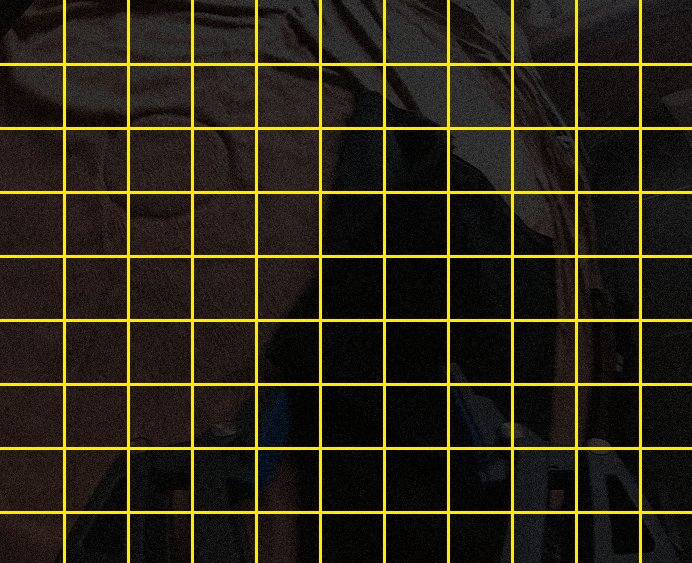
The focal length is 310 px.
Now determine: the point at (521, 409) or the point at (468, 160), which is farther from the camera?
the point at (468, 160)
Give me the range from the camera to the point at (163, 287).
95 mm
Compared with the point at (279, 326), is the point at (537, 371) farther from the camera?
yes
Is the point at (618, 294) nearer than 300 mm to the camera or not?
no
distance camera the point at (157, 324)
91 mm
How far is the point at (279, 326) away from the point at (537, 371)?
234 mm
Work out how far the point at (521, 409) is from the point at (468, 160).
221 mm
